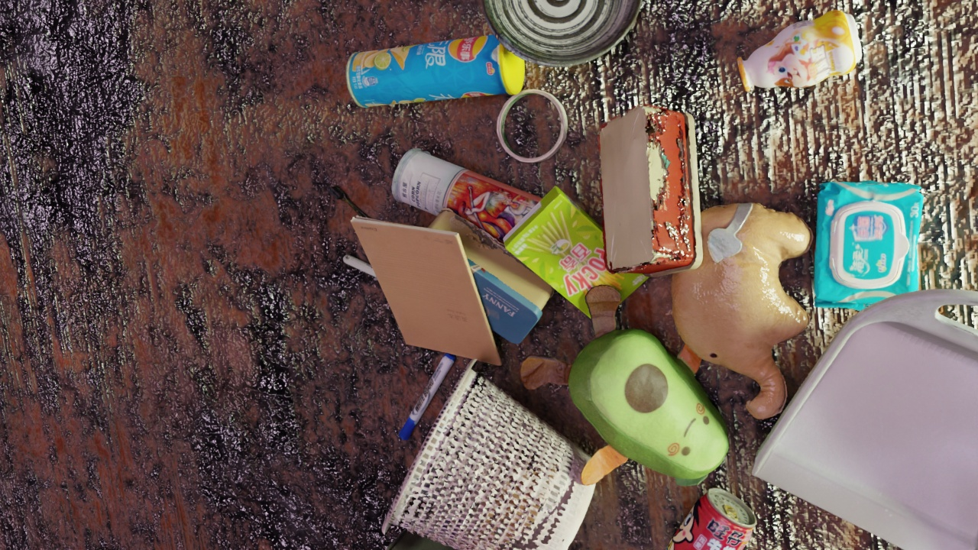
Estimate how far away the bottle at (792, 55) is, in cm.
69.6
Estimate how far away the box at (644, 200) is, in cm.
73.2
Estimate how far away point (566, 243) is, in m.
0.770
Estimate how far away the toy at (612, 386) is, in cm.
78.0
